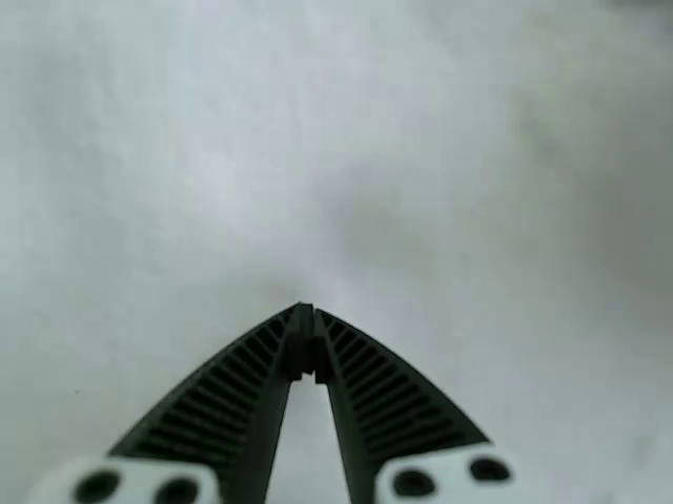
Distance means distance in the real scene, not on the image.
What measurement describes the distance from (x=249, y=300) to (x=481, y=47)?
97 millimetres

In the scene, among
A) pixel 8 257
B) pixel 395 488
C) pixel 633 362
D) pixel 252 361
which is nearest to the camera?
pixel 395 488

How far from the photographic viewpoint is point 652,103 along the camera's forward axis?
0.126 metres

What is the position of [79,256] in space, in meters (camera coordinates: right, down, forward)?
(-0.080, 0.002, 0.148)

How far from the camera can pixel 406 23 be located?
0.433ft

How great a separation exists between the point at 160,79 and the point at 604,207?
0.131m

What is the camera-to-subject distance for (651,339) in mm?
129

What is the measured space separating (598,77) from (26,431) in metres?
0.202

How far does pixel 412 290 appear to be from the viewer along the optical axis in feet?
0.447

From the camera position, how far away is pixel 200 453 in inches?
3.18

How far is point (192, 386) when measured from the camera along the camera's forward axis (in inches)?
3.74

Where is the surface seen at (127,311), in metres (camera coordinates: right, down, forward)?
(-0.065, 0.019, 0.147)

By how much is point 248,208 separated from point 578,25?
0.103 metres

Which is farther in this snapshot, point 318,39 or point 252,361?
point 318,39

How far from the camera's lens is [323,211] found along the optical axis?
138 millimetres

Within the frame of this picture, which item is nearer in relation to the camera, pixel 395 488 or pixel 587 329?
pixel 395 488

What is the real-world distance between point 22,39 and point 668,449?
225 mm

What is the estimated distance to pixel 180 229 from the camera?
14.4cm

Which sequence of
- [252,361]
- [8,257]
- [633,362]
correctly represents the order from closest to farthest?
[252,361] → [633,362] → [8,257]

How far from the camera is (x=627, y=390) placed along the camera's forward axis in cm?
13.1

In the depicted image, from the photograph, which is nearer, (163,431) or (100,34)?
(163,431)

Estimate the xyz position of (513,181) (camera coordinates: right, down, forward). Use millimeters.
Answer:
(49, -19, 131)

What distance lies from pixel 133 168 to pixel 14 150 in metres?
0.040
